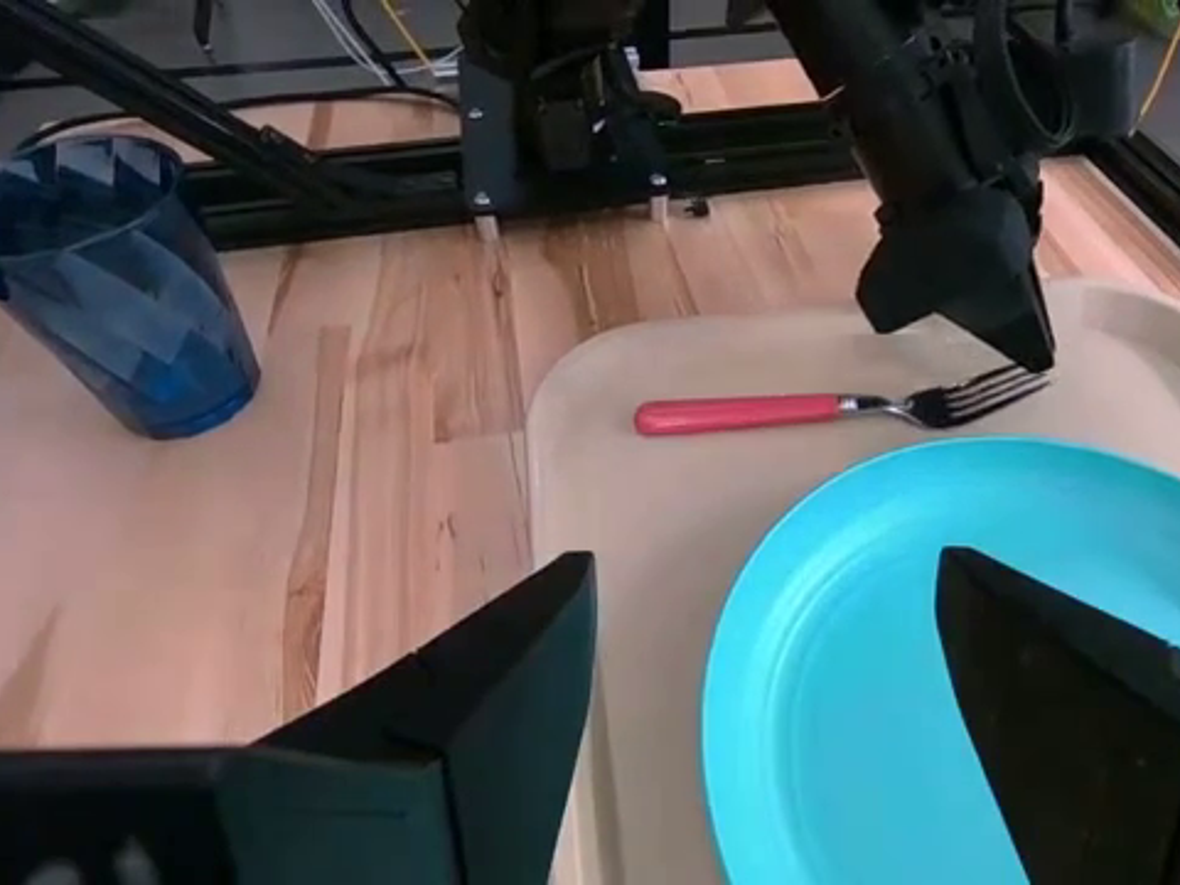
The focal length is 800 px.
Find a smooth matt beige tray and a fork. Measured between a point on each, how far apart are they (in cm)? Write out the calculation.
Smooth matt beige tray: pixel (1159, 394), depth ≈ 39.9 cm
Fork: pixel (940, 406), depth ≈ 38.9 cm
Difference across the image ≈ 11.4 cm
Depth difference = 39.9 − 38.9 = 1.0 cm
Total distance = √(difference across the image² + depth difference²) = √(11.4² + 1.0²) = 11.4 cm
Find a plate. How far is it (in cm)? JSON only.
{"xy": [851, 802], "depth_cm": 26.6}
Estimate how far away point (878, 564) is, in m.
0.320
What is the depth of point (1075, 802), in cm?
7.4
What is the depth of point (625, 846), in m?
0.261
